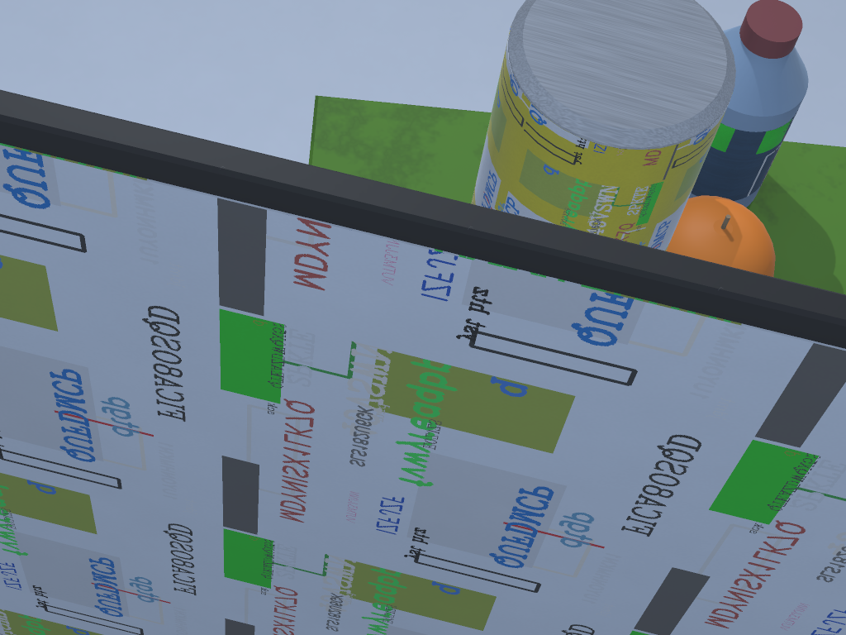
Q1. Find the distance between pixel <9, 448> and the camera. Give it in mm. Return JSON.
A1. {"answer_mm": 468}

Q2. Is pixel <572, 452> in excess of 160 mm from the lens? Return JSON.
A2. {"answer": true}

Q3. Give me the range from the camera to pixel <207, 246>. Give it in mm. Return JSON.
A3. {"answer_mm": 350}

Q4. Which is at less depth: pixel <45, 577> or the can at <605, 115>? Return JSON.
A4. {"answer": "can at <605, 115>"}

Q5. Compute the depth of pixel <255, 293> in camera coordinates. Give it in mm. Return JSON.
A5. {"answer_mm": 362}

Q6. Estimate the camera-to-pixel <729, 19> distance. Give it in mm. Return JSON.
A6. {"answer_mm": 2231}

